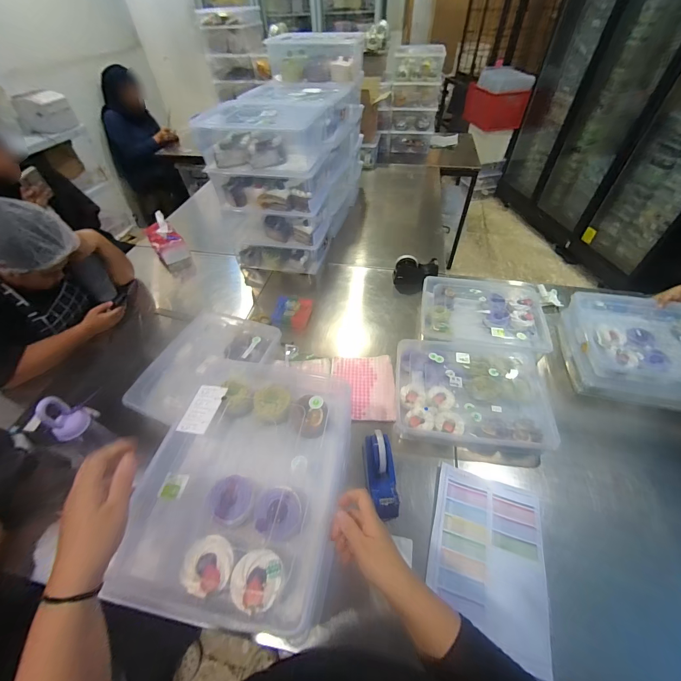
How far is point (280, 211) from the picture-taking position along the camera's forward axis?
1.039m

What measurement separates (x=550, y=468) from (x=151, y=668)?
3.969 feet

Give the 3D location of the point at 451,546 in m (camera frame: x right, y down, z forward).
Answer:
(0.216, 0.401, 0.606)

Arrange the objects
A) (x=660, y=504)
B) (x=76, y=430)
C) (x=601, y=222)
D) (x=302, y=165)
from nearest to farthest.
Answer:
(x=76, y=430) < (x=660, y=504) < (x=302, y=165) < (x=601, y=222)

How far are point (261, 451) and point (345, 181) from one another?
1.153m

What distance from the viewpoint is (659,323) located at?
810 millimetres

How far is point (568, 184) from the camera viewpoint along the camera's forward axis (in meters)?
2.193

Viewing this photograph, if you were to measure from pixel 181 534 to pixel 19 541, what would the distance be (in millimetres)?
428

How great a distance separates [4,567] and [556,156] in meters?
3.113

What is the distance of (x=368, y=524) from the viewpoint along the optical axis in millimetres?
412

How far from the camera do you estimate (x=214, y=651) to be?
3.227 feet

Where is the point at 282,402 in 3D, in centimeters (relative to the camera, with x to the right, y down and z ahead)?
(-10.6, 11.3, 56.8)

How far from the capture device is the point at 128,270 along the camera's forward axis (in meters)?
1.164

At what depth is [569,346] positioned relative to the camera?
0.863 meters

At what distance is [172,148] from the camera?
83.70 inches

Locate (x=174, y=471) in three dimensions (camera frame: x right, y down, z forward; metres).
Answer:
(-0.267, 0.211, 0.500)

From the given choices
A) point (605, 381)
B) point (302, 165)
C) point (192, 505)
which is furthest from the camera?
point (302, 165)

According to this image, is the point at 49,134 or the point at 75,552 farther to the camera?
the point at 49,134

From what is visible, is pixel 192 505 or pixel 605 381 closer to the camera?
pixel 192 505

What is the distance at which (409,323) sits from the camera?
3.318 feet

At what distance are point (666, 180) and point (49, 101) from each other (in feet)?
10.045

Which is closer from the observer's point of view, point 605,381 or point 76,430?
point 76,430

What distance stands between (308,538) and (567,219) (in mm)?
2565
